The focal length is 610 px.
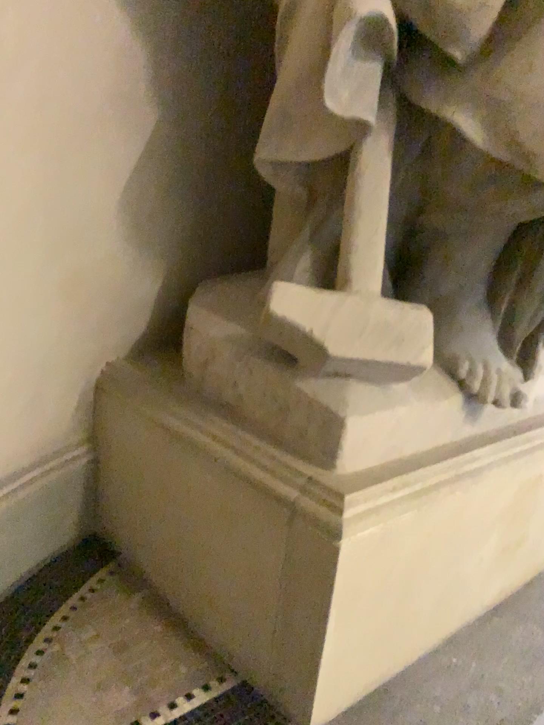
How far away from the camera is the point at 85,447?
179 cm

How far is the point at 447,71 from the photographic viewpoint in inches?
51.9

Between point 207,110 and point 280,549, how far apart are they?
53.9 inches

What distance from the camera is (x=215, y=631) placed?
4.68ft

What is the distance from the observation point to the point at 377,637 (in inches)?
51.9

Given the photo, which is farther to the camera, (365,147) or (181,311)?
(181,311)

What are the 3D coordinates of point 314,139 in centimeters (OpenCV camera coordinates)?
(10, -53, 147)

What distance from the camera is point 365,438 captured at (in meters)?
1.25

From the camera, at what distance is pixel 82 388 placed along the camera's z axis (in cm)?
175

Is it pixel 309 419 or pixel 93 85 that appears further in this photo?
pixel 93 85

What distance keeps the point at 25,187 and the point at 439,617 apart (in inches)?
56.1

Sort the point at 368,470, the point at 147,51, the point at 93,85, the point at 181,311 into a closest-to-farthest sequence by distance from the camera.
the point at 368,470
the point at 93,85
the point at 147,51
the point at 181,311

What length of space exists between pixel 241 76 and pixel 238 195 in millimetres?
377

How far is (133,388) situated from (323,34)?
0.99 metres

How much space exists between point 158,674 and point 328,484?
59cm

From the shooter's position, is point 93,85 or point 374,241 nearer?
point 374,241

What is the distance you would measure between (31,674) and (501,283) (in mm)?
1397

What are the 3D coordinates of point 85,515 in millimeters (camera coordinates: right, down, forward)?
(-562, 464, 1822)

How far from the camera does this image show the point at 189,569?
149cm

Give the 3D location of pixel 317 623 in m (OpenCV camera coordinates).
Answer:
(0.09, 0.51, 1.18)

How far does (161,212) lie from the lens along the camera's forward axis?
6.11 ft

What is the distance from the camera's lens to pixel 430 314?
1.54m

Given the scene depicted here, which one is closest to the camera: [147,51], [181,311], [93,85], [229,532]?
[229,532]
